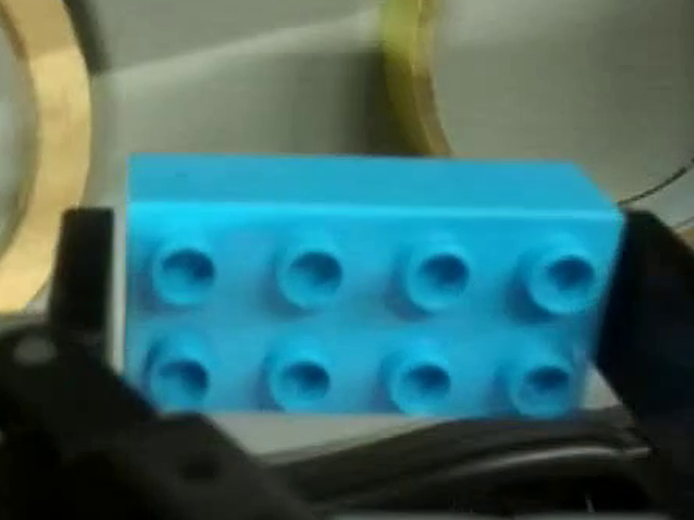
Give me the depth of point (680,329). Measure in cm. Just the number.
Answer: 14.8
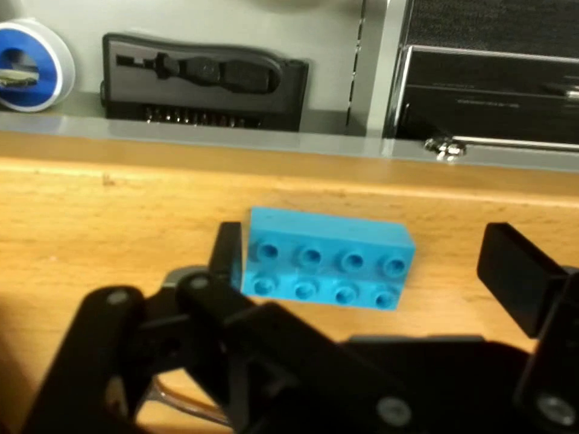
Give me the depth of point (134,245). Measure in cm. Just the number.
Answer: 19.8
